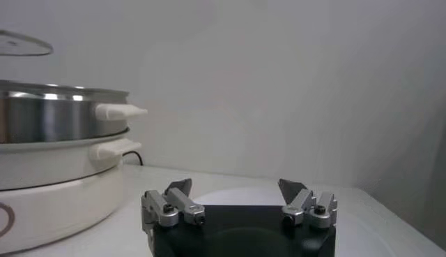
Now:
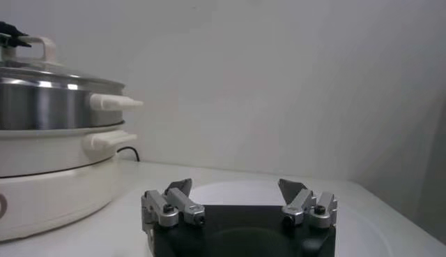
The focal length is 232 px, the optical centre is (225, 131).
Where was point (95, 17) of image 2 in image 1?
[99, 22]
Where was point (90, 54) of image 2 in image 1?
[94, 59]
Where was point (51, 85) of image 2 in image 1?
[56, 97]
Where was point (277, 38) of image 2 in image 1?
[280, 43]
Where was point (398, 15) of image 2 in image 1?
[402, 20]
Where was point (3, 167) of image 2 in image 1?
[9, 180]
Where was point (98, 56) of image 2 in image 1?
[101, 61]
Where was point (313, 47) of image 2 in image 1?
[317, 52]
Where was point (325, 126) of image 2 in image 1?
[328, 131]
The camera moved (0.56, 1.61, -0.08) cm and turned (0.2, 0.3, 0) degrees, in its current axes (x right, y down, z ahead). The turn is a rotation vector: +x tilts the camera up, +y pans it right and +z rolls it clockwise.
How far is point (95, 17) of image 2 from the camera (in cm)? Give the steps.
Same point in image 1: (99, 22)
Lens distortion: small
With the camera's turn undone = (99, 22) rotated by (-0.2, -0.3, 0) degrees = (98, 23)
Shift in y = 23 − 17 = 6 px, too small to triangulate
Depth by eye ≈ 68.5 cm
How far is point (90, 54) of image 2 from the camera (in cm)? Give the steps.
Same point in image 1: (94, 59)
Lens distortion: small
With the camera's turn undone = (94, 59) rotated by (-0.2, -0.3, 0) degrees = (93, 60)
Shift in y = 60 − 54 = 6 px, too small to triangulate
Depth by eye ≈ 70.2 cm
